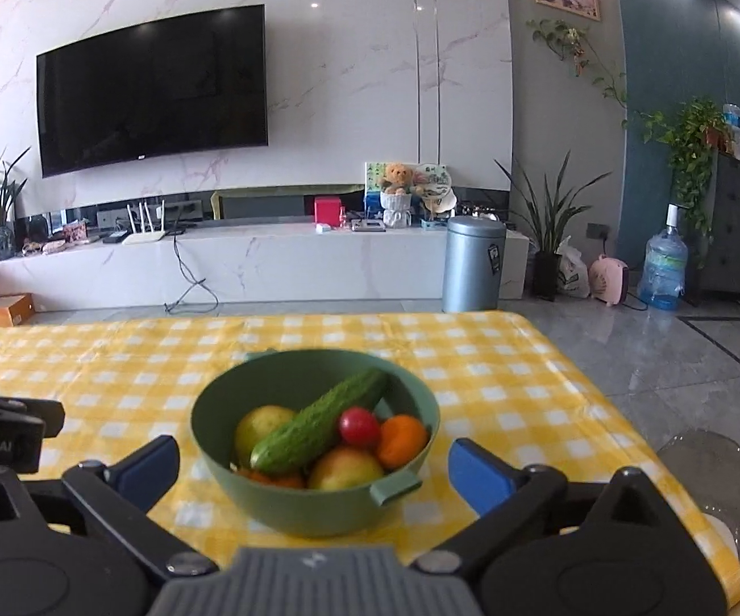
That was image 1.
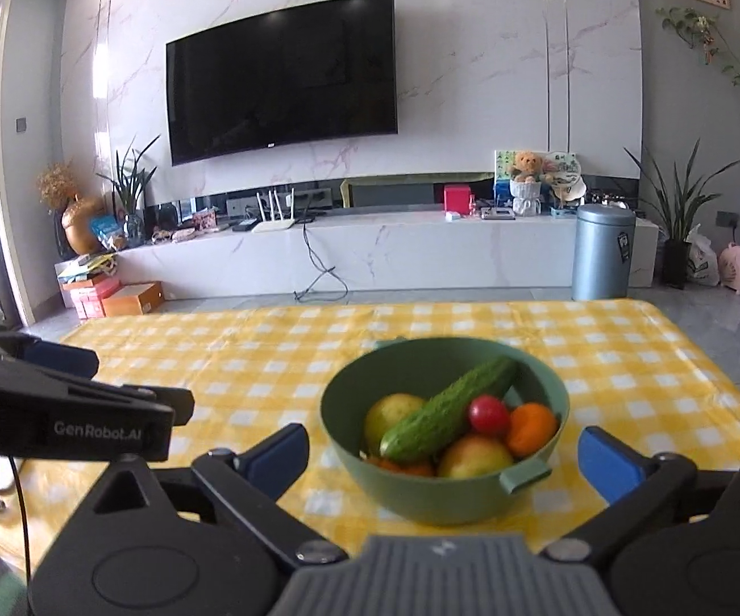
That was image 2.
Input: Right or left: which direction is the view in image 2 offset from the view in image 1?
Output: left
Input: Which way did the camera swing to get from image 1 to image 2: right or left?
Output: left
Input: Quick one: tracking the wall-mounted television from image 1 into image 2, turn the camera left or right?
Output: right
